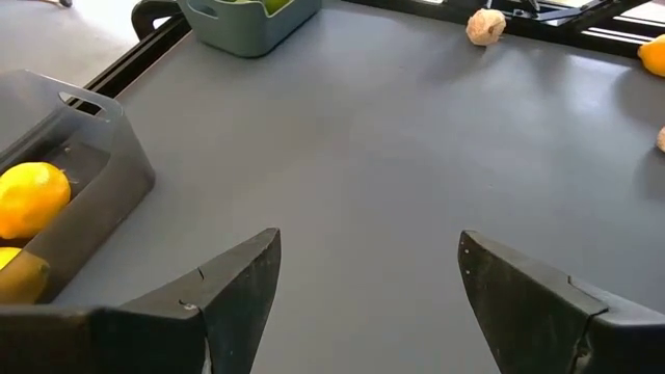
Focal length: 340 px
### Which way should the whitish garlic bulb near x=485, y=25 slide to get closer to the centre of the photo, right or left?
left

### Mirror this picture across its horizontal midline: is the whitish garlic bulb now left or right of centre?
right

